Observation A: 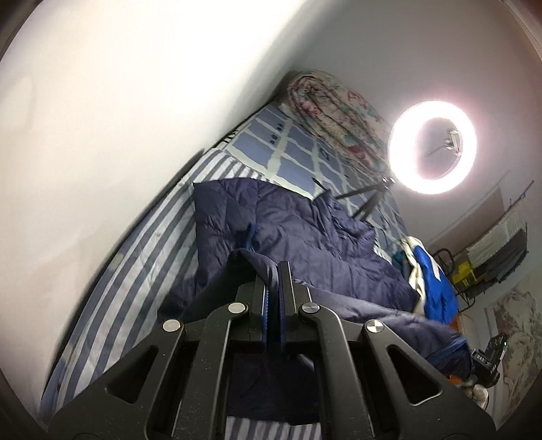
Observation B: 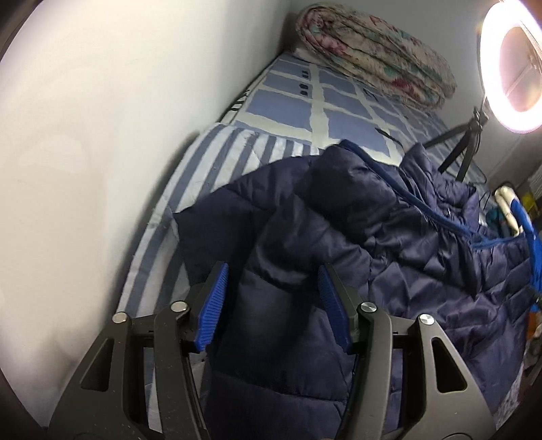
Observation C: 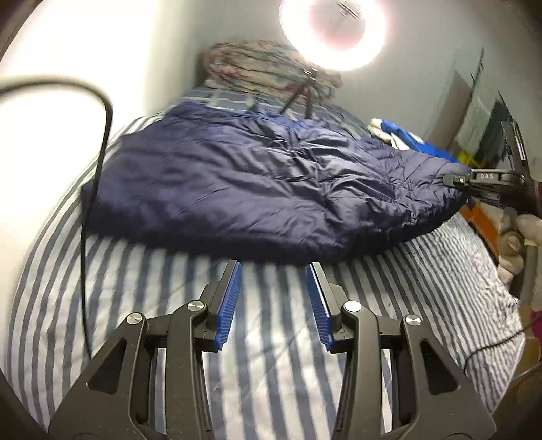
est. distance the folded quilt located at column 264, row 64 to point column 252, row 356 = 1114 millimeters
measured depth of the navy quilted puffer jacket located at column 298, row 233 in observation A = 401 millimeters
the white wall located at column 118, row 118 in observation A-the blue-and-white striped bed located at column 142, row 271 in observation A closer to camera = The white wall
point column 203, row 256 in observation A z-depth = 253 millimeters
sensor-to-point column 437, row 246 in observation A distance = 1879 millimeters
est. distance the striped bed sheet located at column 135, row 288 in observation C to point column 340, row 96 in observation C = 1777 millimeters
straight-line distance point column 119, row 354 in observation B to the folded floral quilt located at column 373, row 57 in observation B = 938 millimeters
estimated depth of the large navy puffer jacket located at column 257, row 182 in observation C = 227 millimeters
